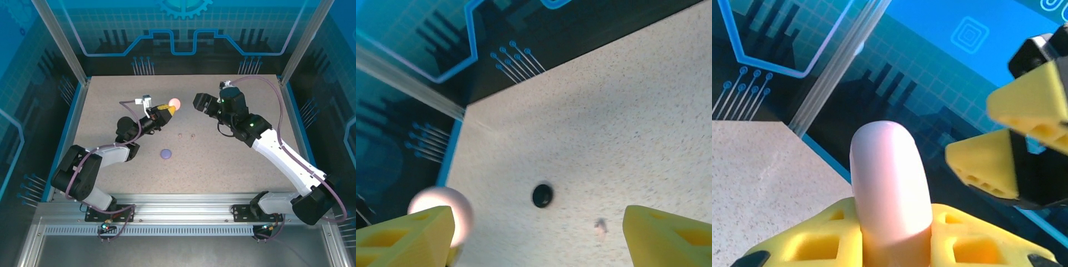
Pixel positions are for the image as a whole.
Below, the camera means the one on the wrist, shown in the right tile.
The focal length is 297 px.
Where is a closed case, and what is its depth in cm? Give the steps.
Position in the image: (887, 196)
Edges: (856, 208), (930, 197)
Size in the image = sqrt((930 - 856)**2 + (208 - 197)**2) = 75 px
True size ~ 2.0 cm
Depth = focal length * true size / size in the image = 297 * 2.0 / 75 = 7.9 cm
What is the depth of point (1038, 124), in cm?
14.6
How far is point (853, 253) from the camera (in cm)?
6.3
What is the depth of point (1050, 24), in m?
0.671
